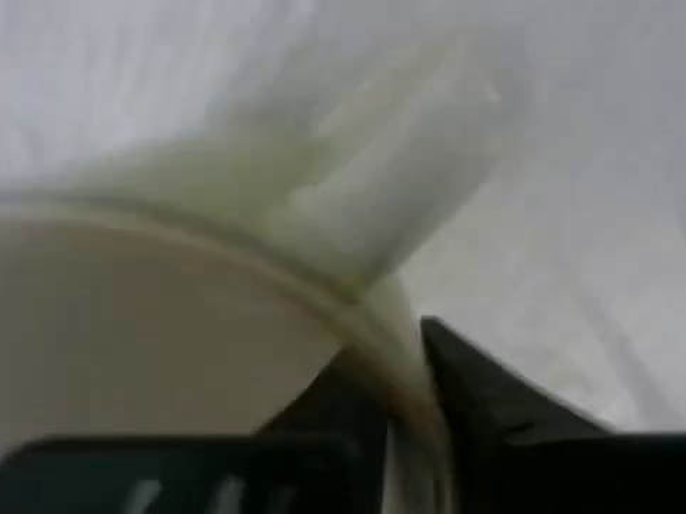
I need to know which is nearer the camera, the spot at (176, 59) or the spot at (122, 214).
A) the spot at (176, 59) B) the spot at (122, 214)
A
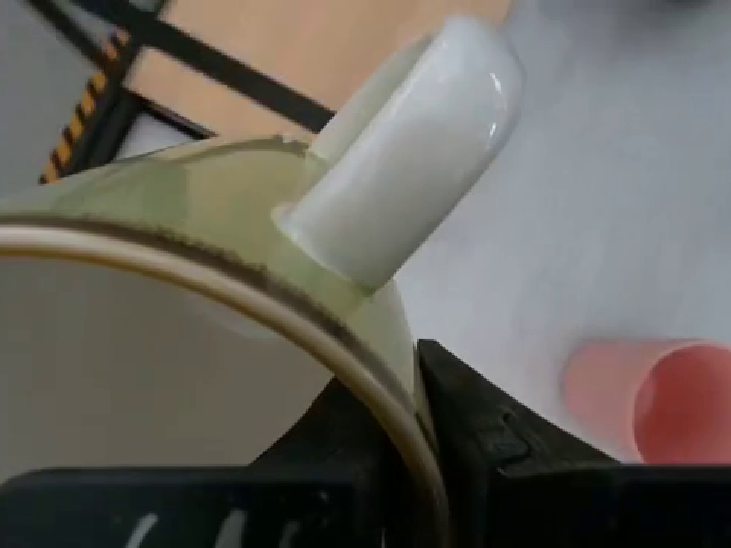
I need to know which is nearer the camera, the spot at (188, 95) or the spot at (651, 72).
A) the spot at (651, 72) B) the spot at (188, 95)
B
